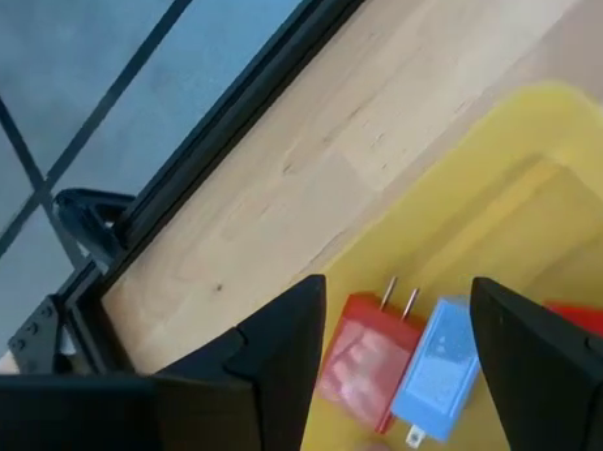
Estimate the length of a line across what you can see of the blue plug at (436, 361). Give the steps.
Real span ≈ 2.6 cm
Opposite edges: (415, 352), (475, 379)
Span in the image = √((475 − 415)² + (379 − 352)²) = 66 px
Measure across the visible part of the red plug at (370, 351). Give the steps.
Real span ≈ 7.2 cm
Opposite edges: (349, 413), (396, 281)
Span in the image = √((396 − 349)² + (413 − 281)²) = 140 px
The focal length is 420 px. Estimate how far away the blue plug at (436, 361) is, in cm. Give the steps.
Distance = focal length × real span / span in the image = 420 × 2.6 / 66 = 16.5 cm
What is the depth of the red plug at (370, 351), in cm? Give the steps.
Distance = focal length × real span / span in the image = 420 × 7.2 / 140 = 21.6 cm
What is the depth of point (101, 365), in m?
0.293
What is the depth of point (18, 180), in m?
1.713
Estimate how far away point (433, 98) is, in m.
0.239
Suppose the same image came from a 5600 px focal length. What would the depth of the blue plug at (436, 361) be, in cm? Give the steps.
Distance = focal length × real span / span in the image = 5600 × 2.6 / 66 = 220.6 cm
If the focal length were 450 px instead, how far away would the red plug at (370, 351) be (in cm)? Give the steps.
Distance = focal length × real span / span in the image = 450 × 7.2 / 140 = 23.1 cm
